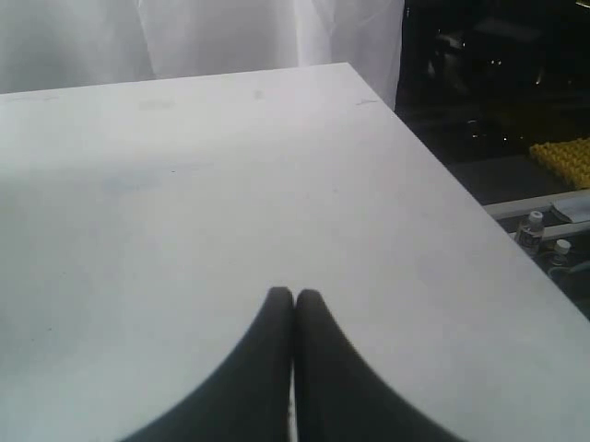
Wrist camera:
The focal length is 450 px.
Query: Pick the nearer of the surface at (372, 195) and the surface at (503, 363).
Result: the surface at (503, 363)
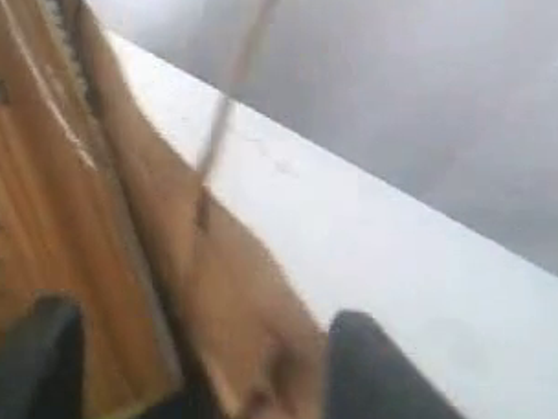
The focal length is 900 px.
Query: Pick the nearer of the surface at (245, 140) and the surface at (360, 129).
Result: the surface at (245, 140)
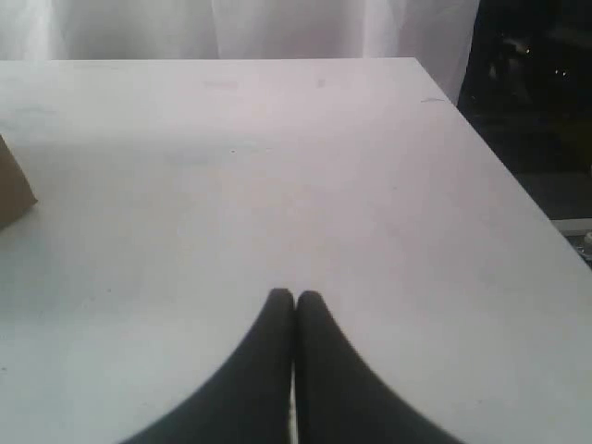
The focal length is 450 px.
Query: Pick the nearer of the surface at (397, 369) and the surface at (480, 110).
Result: the surface at (397, 369)
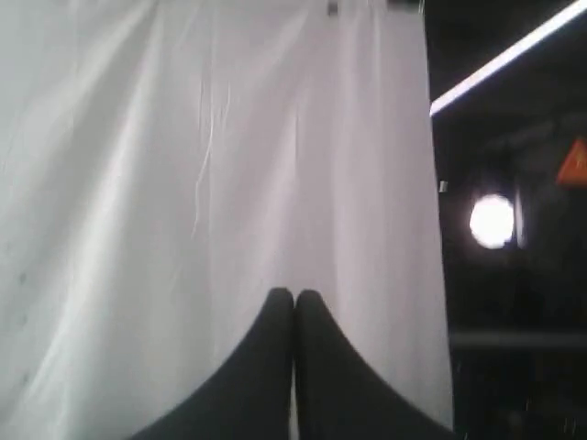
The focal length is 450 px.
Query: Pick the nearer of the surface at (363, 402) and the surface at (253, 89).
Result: the surface at (363, 402)
